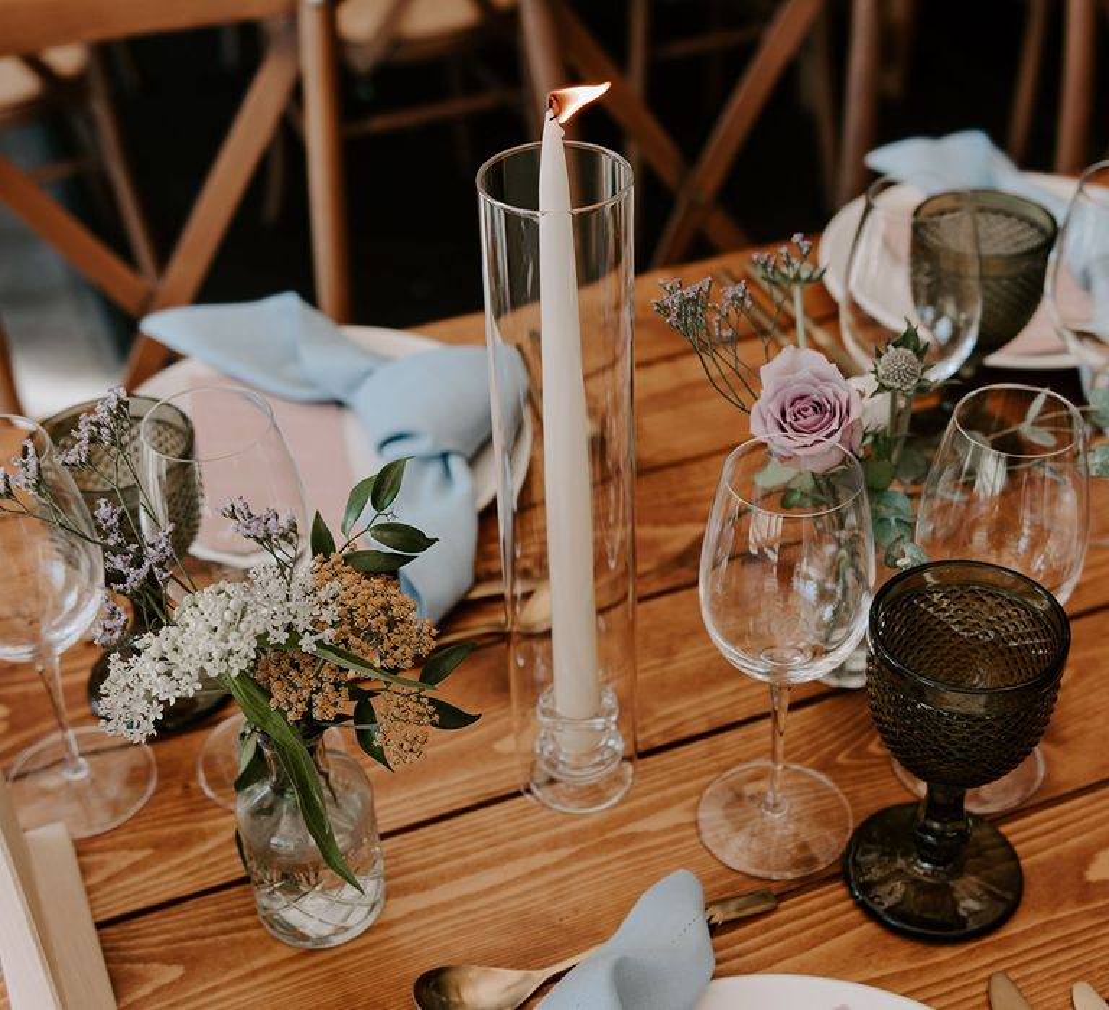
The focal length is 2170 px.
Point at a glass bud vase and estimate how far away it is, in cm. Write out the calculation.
Position in the image: (299, 859)
Opposite edges: (308, 743), (325, 945)
Size in pixels = √((325 - 308)² + (945 - 743)²) = 203 px
Real size ≈ 9.4 cm
Depth = focal length × real size / size in pixels = 2170 × 9.4 / 203 = 100.5 cm
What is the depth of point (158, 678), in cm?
86.5
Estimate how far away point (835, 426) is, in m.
0.95
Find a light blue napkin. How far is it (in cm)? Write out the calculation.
Position in the image: (380, 401)
Opposite edges: (189, 306), (475, 511)
Size in pixels = √((475 - 189)² + (511 - 306)²) = 352 px
Real size ≈ 20.8 cm
Depth = focal length × real size / size in pixels = 2170 × 20.8 / 352 = 128.2 cm
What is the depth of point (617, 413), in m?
0.99
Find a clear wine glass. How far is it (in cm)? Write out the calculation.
Position in the image: (784, 635)
Opposite edges: (771, 877), (793, 440)
Size in pixels = √((793 - 771)² + (877 - 440)²) = 438 px
Real size ≈ 19.7 cm
Depth = focal length × real size / size in pixels = 2170 × 19.7 / 438 = 97.6 cm
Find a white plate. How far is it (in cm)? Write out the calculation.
Position in the image: (353, 430)
Opposite edges: (153, 375), (529, 450)
Size in pixels = √((529 - 153)² + (450 - 375)²) = 383 px
Real size ≈ 23.7 cm
Depth = focal length × real size / size in pixels = 2170 × 23.7 / 383 = 134.3 cm
